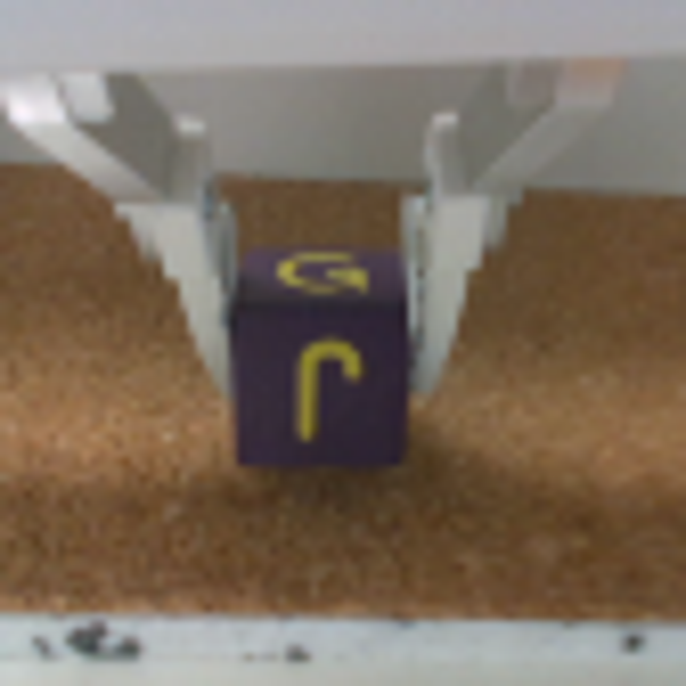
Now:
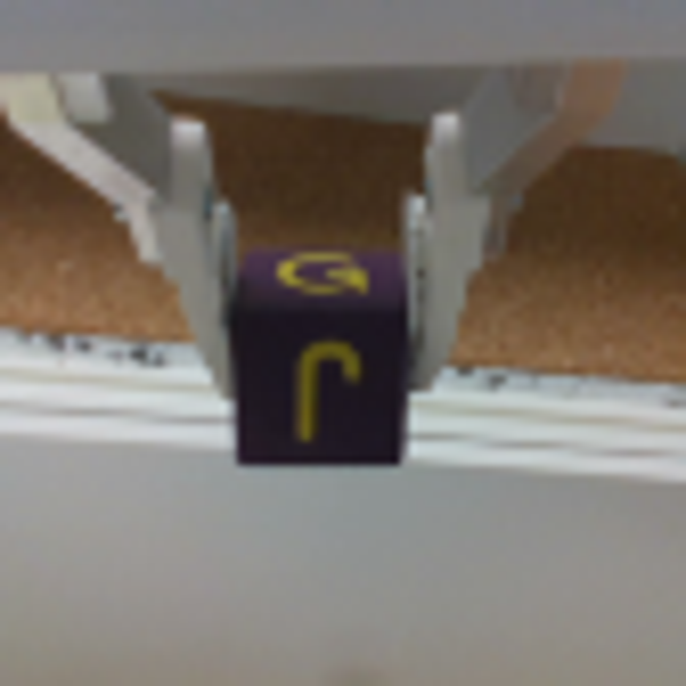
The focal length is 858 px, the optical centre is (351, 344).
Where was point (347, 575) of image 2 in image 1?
out of view
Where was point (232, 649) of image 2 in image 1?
out of view
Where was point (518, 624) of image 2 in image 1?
out of view
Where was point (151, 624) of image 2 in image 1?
out of view
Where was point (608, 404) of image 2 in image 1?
out of view
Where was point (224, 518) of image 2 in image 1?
out of view
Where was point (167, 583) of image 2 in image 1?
out of view
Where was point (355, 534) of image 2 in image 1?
out of view
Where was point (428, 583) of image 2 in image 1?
out of view
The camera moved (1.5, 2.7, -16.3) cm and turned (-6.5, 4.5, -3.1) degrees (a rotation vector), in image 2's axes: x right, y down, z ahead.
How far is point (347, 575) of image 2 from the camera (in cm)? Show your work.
Match in image 1: out of view, so can't triangulate
Depth by eye ≈ 34.5 cm
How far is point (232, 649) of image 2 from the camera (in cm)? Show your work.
Match in image 1: out of view, so can't triangulate
Depth by eye ≈ 35.7 cm
